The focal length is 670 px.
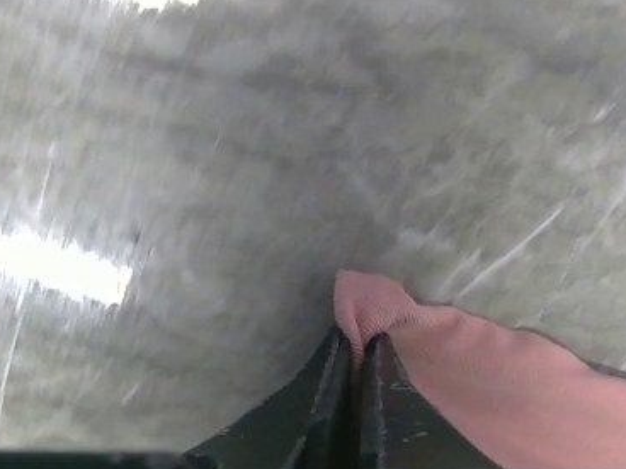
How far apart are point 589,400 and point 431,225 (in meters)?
0.065

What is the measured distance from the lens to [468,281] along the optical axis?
0.153 metres

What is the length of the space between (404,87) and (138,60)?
0.053 m

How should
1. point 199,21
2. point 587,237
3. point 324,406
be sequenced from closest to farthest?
point 324,406, point 199,21, point 587,237

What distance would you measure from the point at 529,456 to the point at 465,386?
28 mm

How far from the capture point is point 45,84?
0.435 feet

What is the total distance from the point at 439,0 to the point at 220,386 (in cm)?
9.6

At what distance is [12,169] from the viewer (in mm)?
136

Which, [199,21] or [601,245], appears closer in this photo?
[199,21]

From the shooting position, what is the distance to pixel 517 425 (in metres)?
0.162

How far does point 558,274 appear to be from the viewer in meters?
0.155

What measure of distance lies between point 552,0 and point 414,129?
4.0 cm

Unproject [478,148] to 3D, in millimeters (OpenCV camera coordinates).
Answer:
(37, -19, 145)

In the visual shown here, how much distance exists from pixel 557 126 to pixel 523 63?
0.054 feet

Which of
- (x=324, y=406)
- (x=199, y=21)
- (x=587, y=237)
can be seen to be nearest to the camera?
(x=324, y=406)

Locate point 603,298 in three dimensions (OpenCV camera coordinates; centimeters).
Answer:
(7.2, 1.6, 15.8)

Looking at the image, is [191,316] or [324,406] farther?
[191,316]

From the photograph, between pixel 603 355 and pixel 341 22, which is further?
pixel 603 355

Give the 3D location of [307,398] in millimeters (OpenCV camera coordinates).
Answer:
(-1, 25, 101)

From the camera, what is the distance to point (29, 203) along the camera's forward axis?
0.452 feet

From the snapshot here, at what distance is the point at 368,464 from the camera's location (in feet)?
0.253

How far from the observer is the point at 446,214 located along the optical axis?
14.8 cm

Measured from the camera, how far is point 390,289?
5.91 inches
